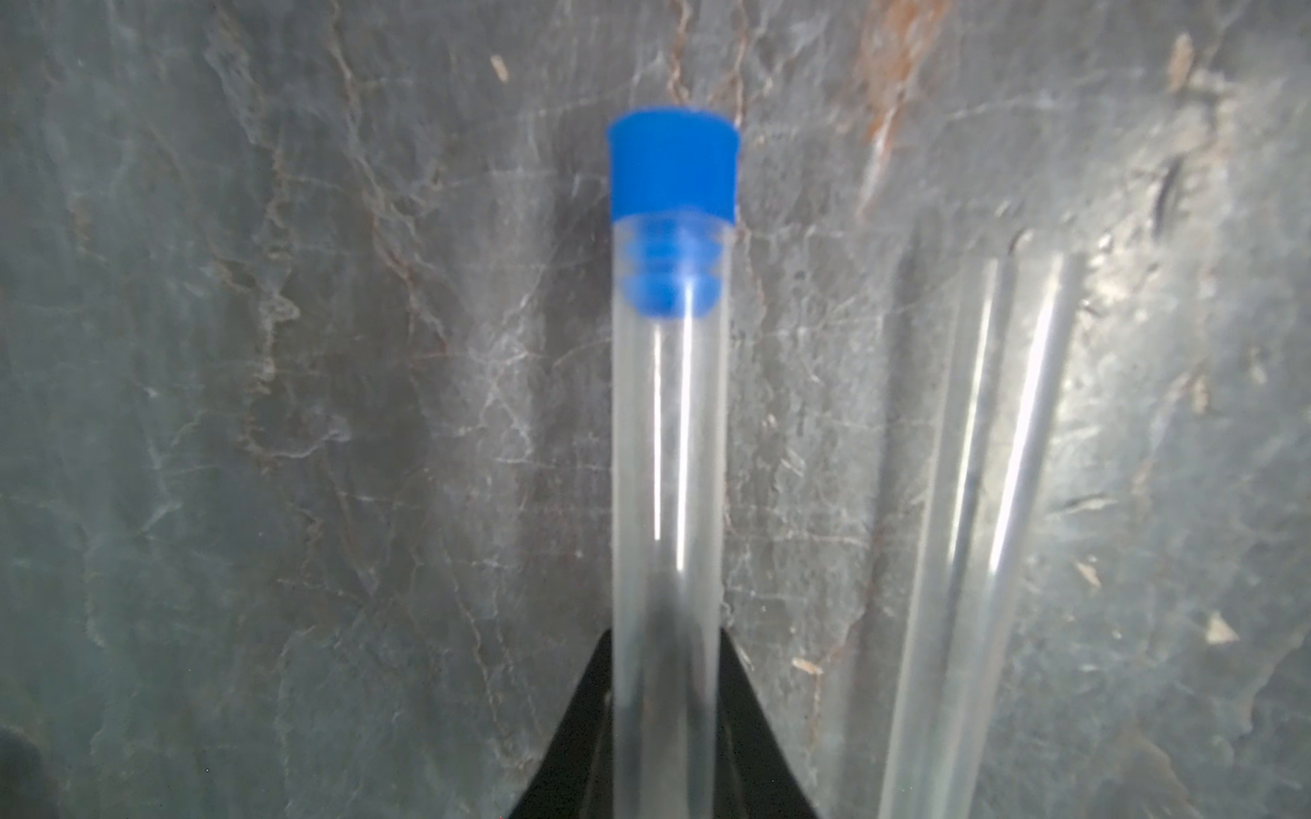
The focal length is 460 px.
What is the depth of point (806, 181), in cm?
7.5
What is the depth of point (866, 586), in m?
0.088
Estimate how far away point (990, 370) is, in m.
0.077
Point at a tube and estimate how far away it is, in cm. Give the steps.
Location: (967, 564)
Endpoints: (923, 526), (1023, 547)
Size in the image = √((1023 − 923)² + (547 − 526)²) = 102 px
Real size ≈ 1.8 cm
Depth = focal length × real size ÷ size in the image = 460 × 1.8 ÷ 102 = 8.1 cm
